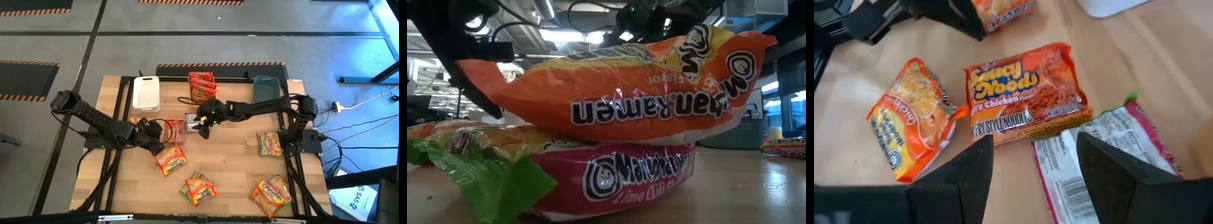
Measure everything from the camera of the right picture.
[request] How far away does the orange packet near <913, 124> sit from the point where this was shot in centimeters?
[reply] roughly 23.5 centimeters
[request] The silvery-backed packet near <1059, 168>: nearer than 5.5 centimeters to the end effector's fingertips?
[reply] no
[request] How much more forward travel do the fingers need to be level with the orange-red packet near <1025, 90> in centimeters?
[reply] roughly 11.5 centimeters
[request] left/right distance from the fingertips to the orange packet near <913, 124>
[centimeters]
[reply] 12.7 centimeters left
